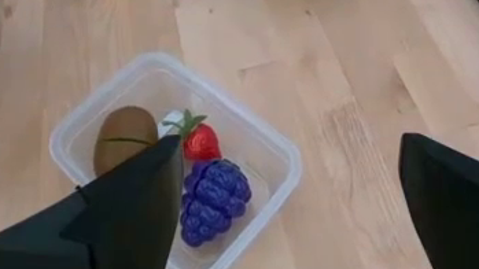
Where is the brown kiwi located at [128, 124] left-right relative to the gripper fingers, and how far (m)? Answer in a sentence. The off-center distance of the brown kiwi located at [128, 124] from the gripper centerline is 0.103 meters to the left.
Which way should the end effector shift to line up with the strawberry located at [201, 150], left or right? Answer in a sentence. The strawberry located at [201, 150] is positioned to the gripper's left.
What's the along-axis gap between the gripper tips and the brown kiwi located at [128, 124] (m)? Answer in a sentence. Counting only the direction the gripper points, the brown kiwi located at [128, 124] is ahead of the jaw tips by 0.214 meters.
Distance from the jaw tips to the strawberry located at [201, 150] along the approach axis (m)? Answer in a sentence. The remaining forward travel before the fingers are even with the strawberry located at [201, 150] is 0.211 meters.
